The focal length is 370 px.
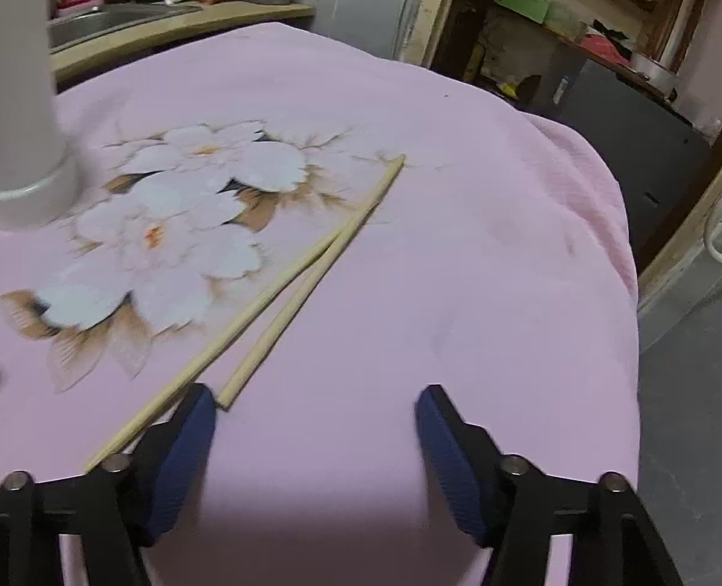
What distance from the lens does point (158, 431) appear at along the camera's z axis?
8.1 centimetres

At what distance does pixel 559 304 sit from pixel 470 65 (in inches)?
61.15

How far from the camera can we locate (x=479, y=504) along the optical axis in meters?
0.070

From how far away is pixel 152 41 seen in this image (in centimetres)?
34.3

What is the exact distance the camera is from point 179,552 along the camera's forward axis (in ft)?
0.259

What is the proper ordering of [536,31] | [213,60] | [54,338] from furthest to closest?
[536,31]
[213,60]
[54,338]

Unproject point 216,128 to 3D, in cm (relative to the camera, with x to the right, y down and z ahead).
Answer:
(-9.1, -10.7, 21.0)

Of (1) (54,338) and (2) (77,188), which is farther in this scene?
(2) (77,188)

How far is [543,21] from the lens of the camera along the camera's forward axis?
1.226 meters

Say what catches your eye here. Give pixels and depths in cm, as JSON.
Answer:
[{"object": "pink flowered cloth", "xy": [438, 162], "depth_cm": 24.5}, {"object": "sink", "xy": [104, 19], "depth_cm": 46.9}]

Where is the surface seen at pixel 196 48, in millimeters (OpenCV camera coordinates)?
(-166, -264, 305)

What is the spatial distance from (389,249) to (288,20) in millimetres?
684

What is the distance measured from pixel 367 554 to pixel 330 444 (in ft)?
0.129

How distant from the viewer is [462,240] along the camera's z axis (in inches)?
7.75

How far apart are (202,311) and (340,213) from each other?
3.50 inches

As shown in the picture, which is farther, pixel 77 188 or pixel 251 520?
pixel 77 188

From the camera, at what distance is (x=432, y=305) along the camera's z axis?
0.532 ft

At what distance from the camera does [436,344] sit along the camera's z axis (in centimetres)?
14.9
